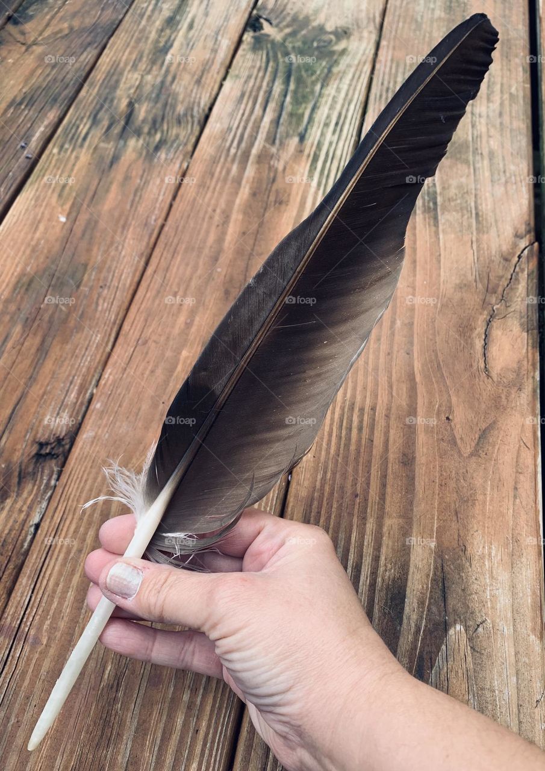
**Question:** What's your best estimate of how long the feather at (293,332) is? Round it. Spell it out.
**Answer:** Thirty-five centimetres.

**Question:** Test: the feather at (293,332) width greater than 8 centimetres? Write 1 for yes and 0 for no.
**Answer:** 0

